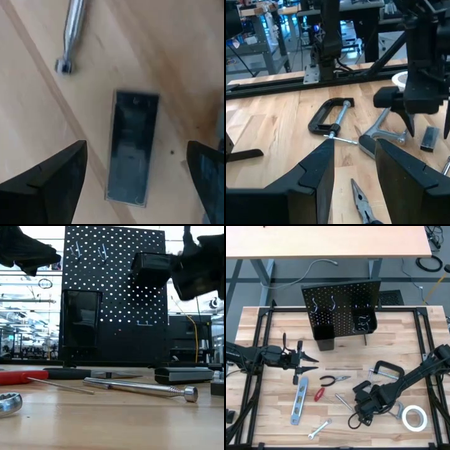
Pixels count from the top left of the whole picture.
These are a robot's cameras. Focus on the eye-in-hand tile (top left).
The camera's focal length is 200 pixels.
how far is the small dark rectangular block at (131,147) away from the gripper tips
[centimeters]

Estimated at 0.4 centimeters.

